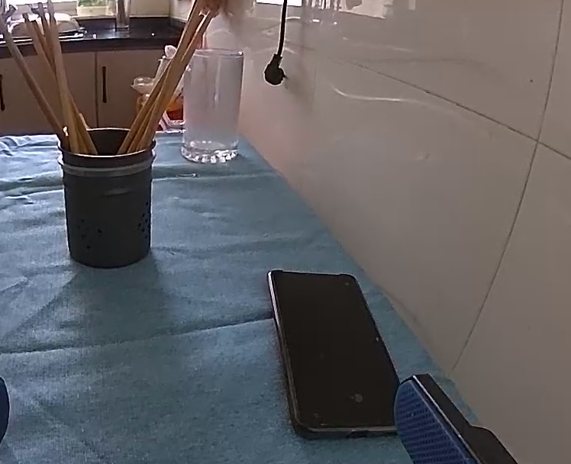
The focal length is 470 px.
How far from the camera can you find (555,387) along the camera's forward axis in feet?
1.147

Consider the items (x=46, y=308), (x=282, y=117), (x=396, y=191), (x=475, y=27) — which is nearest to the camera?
(x=46, y=308)

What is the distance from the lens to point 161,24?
6.017 ft

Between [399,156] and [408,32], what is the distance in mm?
152

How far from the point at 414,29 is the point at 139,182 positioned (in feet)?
1.195

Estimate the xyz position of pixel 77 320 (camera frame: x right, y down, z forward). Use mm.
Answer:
(-148, 64, 308)

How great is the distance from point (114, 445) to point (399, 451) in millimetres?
164

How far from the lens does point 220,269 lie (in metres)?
0.399

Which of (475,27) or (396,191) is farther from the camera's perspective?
(396,191)

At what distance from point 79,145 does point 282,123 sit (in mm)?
567

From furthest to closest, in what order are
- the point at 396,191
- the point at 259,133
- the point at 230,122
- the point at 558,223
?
1. the point at 259,133
2. the point at 230,122
3. the point at 396,191
4. the point at 558,223

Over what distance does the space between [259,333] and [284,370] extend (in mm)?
45

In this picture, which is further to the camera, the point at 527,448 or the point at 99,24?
the point at 99,24

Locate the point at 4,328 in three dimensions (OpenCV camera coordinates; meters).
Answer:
(-0.196, 0.069, 0.283)

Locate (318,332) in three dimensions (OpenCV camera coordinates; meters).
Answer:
(0.024, 0.070, 0.325)

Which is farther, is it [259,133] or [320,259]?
[259,133]

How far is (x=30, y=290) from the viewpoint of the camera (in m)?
0.327

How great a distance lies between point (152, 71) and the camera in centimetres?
152.4

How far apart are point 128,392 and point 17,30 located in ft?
5.543

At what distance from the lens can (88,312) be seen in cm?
32.0

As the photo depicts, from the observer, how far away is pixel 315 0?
2.317 ft

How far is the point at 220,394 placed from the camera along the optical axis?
0.271m

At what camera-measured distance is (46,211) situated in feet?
1.459
